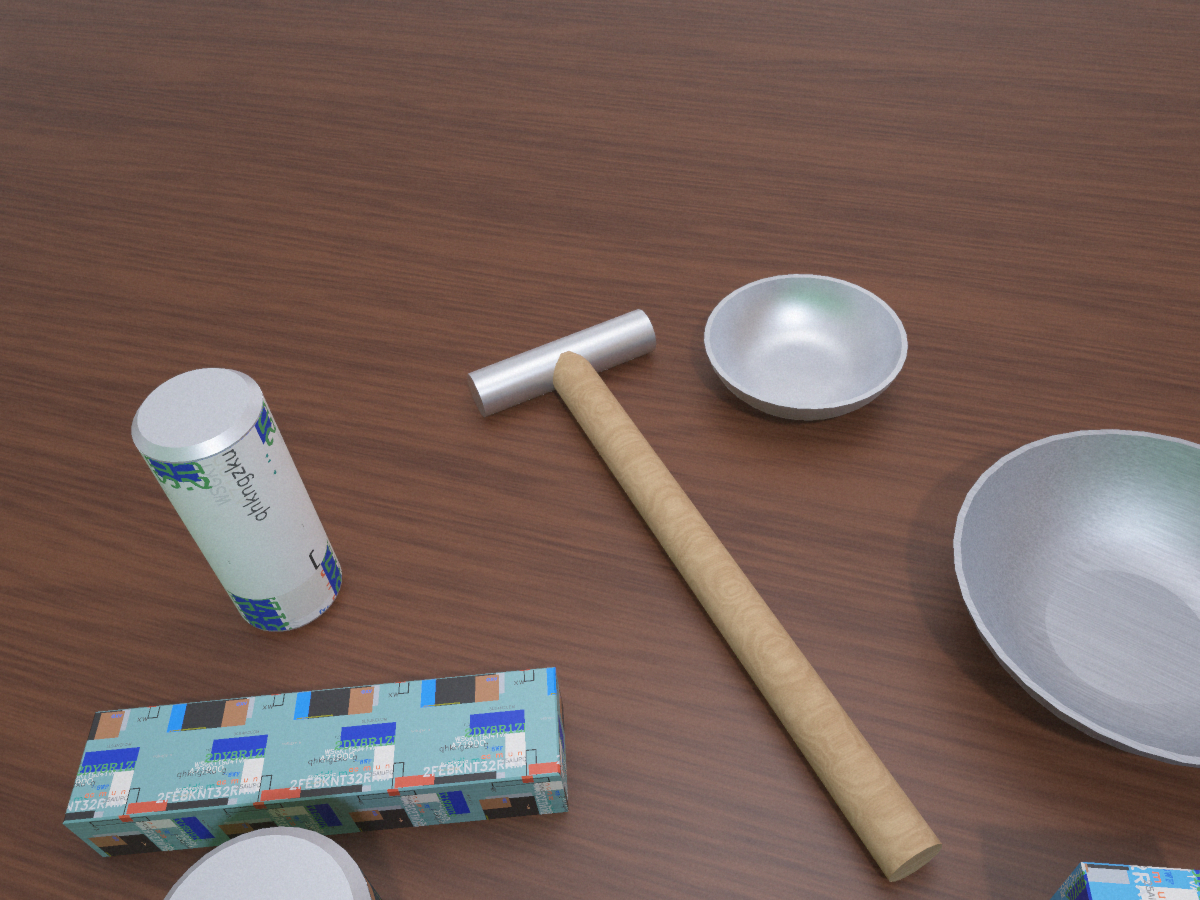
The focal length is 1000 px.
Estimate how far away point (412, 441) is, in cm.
56.8
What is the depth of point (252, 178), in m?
0.77
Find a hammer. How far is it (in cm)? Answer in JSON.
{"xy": [716, 581], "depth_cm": 46.2}
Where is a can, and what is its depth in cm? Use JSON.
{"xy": [239, 495], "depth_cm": 41.2}
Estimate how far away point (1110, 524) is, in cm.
48.2
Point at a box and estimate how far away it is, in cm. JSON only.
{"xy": [322, 762], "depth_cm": 40.1}
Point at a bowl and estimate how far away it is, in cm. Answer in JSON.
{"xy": [805, 345], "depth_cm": 59.3}
